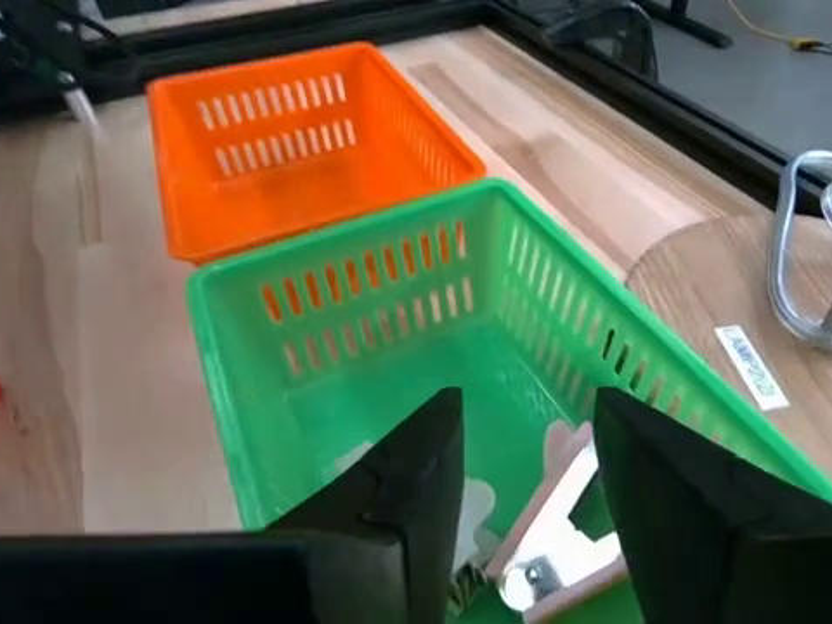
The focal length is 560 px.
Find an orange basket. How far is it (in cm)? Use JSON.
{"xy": [302, 139], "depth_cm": 31.2}
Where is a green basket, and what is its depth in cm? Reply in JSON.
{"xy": [441, 293], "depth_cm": 21.7}
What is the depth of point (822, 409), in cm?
16.2
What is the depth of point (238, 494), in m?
0.120
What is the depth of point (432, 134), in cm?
24.2
